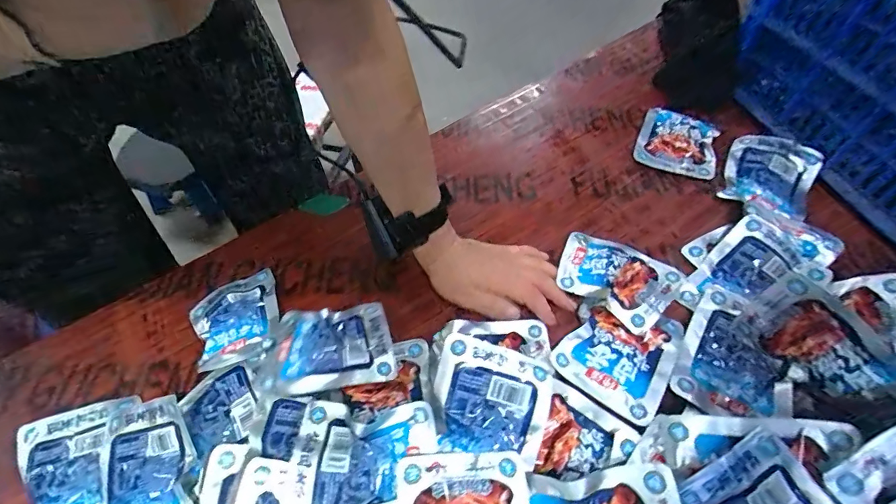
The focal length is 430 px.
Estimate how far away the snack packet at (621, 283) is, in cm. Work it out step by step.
Endpoints: (565, 243), (675, 298)
Actual size ≈ 13.3 cm
Size in pixels = √((675 − 565)² + (298 − 243)²) = 123 px
Depth = focal length × actual size ÷ size in pixels = 430 × 13.3 ÷ 123 = 46.5 cm
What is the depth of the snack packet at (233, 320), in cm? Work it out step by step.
Endpoints: (269, 268), (198, 371)
Actual size ≈ 13.3 cm
Size in pixels = √((269 − 198)² + (371 − 268)²) = 125 px
Depth = focal length × actual size ÷ size in pixels = 430 × 13.3 ÷ 125 = 45.8 cm
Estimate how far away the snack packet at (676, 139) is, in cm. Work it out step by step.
Endpoints: (636, 138), (716, 161)
Actual size ≈ 11.2 cm
Size in pixels = √((716 − 636)² + (161 − 138)²) = 83 px
Depth = focal length × actual size ÷ size in pixels = 430 × 11.2 ÷ 83 = 58.0 cm
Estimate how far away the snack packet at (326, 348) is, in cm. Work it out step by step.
Endpoints: (256, 369), (392, 349)
Actual size ≈ 13.8 cm
Size in pixels = √((392 − 256)² + (369 − 349)²) = 137 px
Depth = focal length × actual size ÷ size in pixels = 430 × 13.8 ÷ 137 = 43.3 cm
